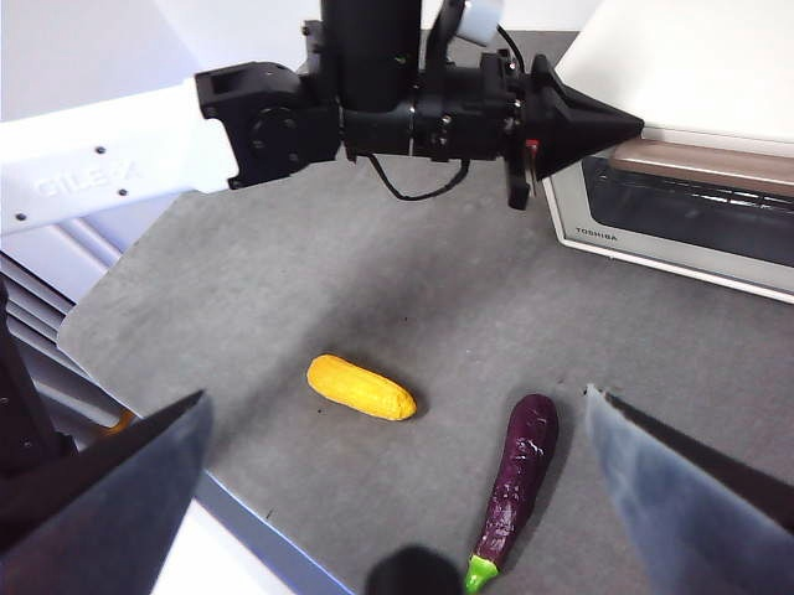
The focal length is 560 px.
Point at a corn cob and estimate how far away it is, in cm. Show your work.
Pixel: (360, 388)
Endpoints: (353, 409), (370, 371)
Size in the image = sqrt((370 - 353)^2 + (409 - 371)^2) = 42 px
Real size ≈ 4.2 cm
Distance from the camera = focal length * real size / size in the image = 560 * 4.2 / 42 = 56.0 cm
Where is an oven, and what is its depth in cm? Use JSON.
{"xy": [695, 211], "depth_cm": 45.0}
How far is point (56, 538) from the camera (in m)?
0.054
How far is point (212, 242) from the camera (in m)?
0.856
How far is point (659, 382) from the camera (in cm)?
49.5
